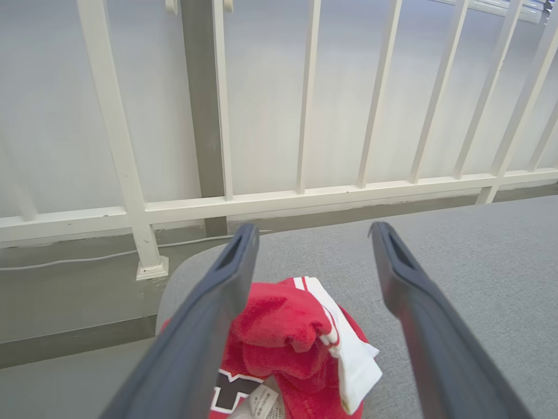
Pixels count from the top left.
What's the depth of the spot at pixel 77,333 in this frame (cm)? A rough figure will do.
It's about 59 centimeters away.
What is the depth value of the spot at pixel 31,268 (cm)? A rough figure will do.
Around 71 centimeters.
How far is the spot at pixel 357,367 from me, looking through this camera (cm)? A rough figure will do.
About 19 centimeters.
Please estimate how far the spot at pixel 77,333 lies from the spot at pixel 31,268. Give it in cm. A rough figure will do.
My estimate is 24 centimeters.
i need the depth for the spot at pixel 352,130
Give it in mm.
It's roughly 1002 millimeters from the lens.
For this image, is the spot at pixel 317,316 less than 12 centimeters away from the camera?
No
